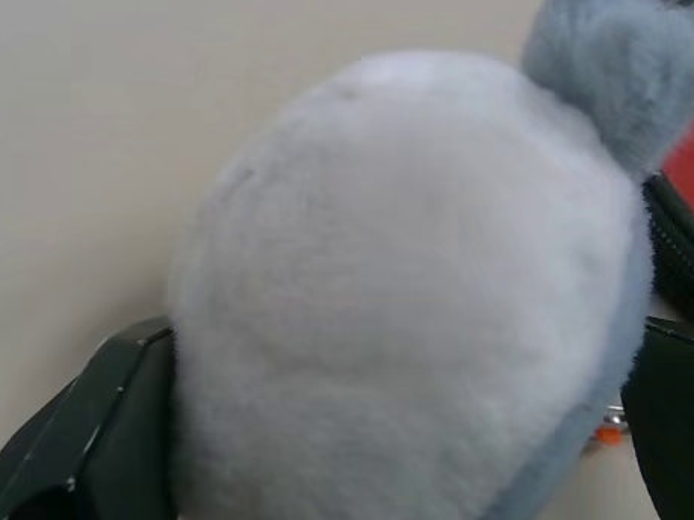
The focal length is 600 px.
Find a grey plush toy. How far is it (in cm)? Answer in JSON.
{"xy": [405, 307], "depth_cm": 6.9}
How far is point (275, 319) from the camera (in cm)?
7.3
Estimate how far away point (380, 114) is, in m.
0.077
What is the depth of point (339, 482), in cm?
6.9
